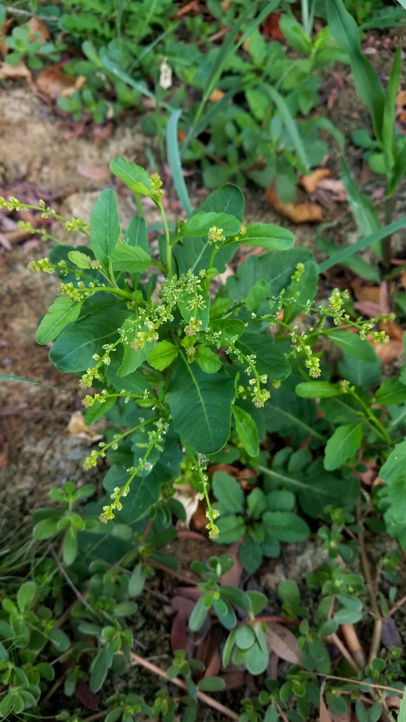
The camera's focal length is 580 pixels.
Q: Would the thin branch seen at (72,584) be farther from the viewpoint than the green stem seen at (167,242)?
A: yep
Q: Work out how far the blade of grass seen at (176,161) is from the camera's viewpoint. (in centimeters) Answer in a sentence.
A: The blade of grass seen at (176,161) lies at roughly 42.8 centimeters from the camera.
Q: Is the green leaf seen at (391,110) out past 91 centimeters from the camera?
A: nope
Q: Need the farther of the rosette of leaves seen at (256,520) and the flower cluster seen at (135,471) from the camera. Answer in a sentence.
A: Of the rosette of leaves seen at (256,520) and the flower cluster seen at (135,471), the one with the larger depth is the rosette of leaves.
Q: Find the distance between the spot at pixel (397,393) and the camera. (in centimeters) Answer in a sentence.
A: The z-distance from the camera to the spot at pixel (397,393) is 34.8 centimeters.
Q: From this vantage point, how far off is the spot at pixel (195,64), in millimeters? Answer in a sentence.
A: Measured from the camera, the spot at pixel (195,64) is 573 millimeters away.
